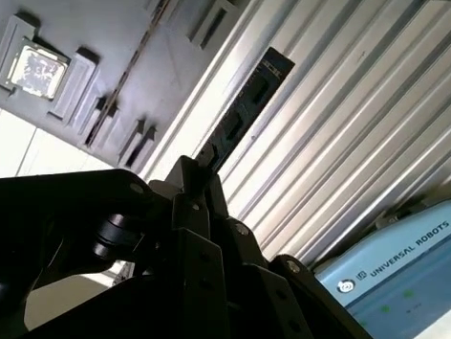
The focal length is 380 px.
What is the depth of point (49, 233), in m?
0.084
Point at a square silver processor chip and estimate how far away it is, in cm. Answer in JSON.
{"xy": [37, 68], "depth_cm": 27.6}
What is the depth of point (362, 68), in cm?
29.4
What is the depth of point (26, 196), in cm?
8.5
